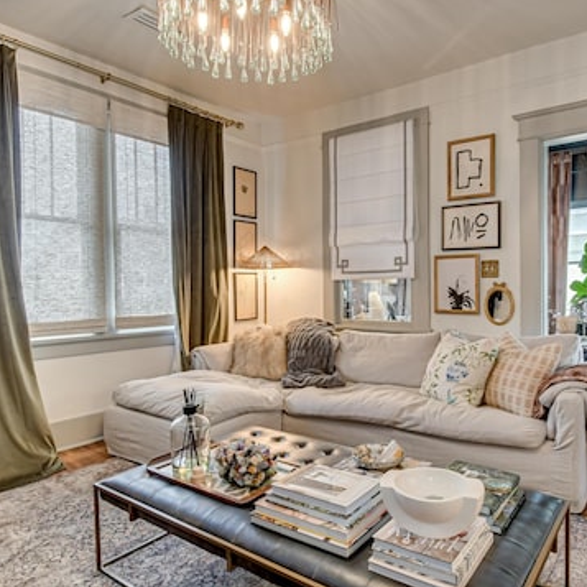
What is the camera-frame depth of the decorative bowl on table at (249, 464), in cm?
186.1
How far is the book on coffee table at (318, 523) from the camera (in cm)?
150.9
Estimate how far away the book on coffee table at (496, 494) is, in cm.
167.8
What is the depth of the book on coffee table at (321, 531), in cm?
147.7
